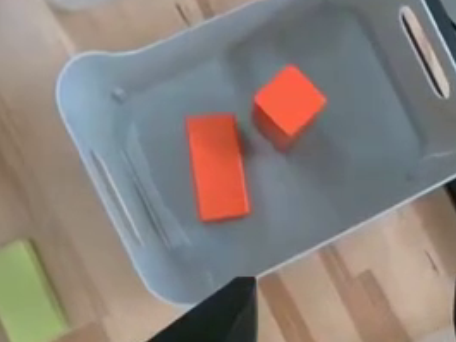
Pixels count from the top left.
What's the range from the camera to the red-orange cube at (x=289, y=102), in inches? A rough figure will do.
approximately 12 in
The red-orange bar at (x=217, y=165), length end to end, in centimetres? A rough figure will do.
approximately 6 cm
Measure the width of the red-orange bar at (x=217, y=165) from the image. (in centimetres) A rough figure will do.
approximately 3 cm
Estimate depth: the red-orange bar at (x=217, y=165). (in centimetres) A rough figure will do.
approximately 33 cm
